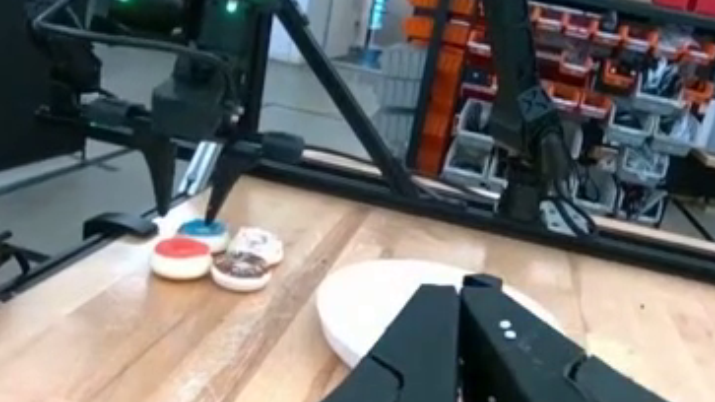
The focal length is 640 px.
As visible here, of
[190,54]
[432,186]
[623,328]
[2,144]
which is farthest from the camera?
[2,144]

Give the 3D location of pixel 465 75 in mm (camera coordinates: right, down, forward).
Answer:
(436, -501, 2537)

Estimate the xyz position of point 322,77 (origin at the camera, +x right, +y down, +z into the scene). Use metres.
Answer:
(-0.041, -0.145, 0.756)

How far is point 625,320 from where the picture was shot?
23.23 inches

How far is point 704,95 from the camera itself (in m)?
2.12

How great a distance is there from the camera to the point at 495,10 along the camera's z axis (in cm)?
65.5

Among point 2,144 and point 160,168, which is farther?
point 2,144

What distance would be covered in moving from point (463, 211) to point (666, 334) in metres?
0.27

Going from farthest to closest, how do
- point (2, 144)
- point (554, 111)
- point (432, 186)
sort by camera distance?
1. point (2, 144)
2. point (432, 186)
3. point (554, 111)

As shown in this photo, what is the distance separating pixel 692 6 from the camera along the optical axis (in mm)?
2036

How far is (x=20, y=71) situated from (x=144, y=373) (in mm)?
2660

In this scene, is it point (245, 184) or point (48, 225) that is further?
point (48, 225)

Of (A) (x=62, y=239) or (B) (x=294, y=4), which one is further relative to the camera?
(A) (x=62, y=239)

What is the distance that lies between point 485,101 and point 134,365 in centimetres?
220.2

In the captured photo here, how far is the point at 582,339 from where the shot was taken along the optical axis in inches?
21.17

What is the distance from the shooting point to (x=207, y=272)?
1.774 feet

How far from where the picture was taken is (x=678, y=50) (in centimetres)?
205.4

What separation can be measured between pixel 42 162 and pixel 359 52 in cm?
244.7

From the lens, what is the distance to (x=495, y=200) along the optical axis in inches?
31.93

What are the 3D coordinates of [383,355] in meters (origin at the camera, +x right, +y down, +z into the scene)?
(0.003, 0.018, 0.074)

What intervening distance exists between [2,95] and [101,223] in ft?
7.83

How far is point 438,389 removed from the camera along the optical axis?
6.5 cm

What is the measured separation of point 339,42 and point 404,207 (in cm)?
412.0
